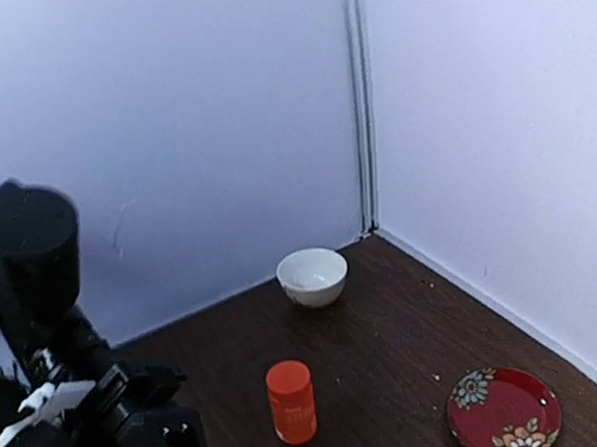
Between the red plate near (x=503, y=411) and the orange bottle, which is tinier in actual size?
The orange bottle
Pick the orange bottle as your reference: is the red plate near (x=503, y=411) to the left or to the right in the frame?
Right
